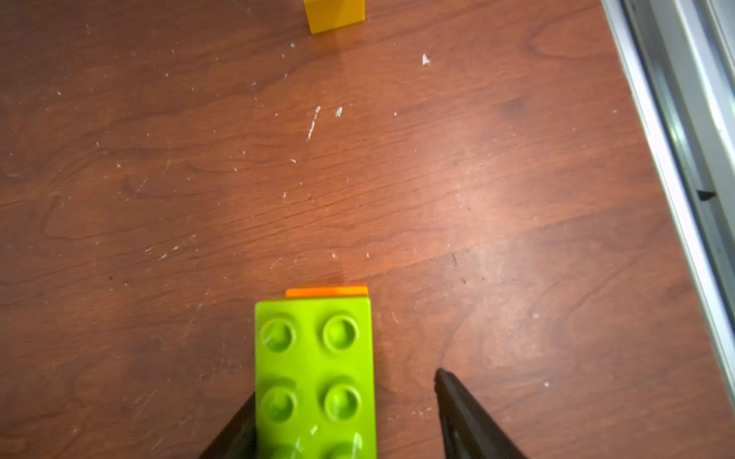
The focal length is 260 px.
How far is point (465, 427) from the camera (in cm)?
7.2
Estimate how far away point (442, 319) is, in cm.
13.7
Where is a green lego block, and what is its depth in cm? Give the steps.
Location: (315, 386)
Edges: (256, 380), (373, 377)
Size in the image = √((373 − 256)² + (380 − 377)²) = 117 px
Physical size ≈ 3.1 cm
Depth = focal length × physical size ÷ size in the image = 260 × 3.1 ÷ 117 = 6.9 cm
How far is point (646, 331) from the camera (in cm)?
13.5
